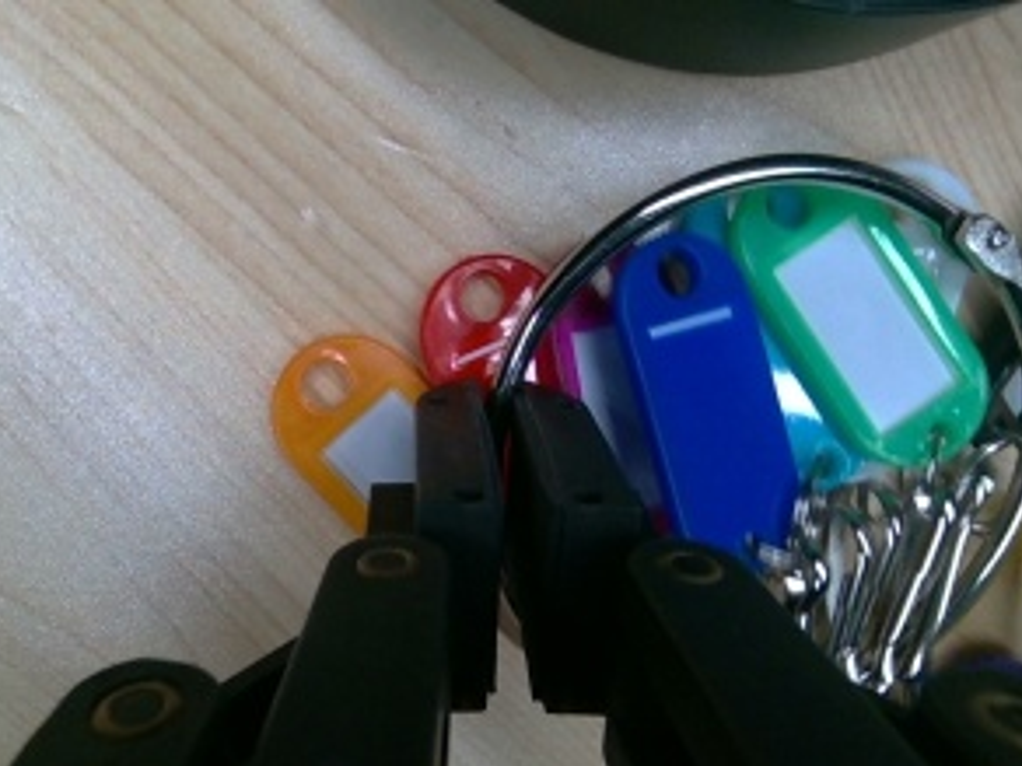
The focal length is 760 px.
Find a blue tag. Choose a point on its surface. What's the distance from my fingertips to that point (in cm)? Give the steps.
Where the fingertips would meet: pixel (492, 463), depth: about 11.2 cm
Blue tag: pixel (712, 372), depth: about 10.8 cm
Forward = object depth - fingertip depth = 10.8 - 11.2 = -0.4 cm
Right of the fingertips: about 3.1 cm
Down from the fingertips: about -1.3 cm
Straight-line distance = sqrt(forward^2 + right^2 + down^2) = sqrt((-0.4)^2 + 3.1^2 + (-1.3)^2) = 3.4 cm
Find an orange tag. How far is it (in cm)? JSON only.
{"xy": [348, 428], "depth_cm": 11.1}
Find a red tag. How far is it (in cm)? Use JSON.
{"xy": [481, 316], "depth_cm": 11.1}
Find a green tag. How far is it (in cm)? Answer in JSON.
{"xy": [852, 323], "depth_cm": 11.7}
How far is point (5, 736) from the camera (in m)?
0.12
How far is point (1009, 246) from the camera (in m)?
0.12
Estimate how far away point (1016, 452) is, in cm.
11.9
